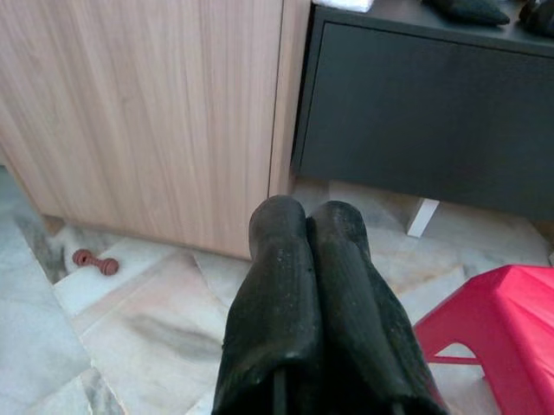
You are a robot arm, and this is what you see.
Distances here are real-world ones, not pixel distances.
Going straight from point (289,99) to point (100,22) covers 274 millimeters.
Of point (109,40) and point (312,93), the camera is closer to point (109,40).
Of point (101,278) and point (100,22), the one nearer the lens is point (100,22).
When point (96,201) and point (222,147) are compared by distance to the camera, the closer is point (222,147).
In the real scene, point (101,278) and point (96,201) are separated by 187 millimeters, point to point.
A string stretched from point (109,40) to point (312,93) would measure 343 millimeters.
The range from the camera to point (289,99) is 528 millimeters.
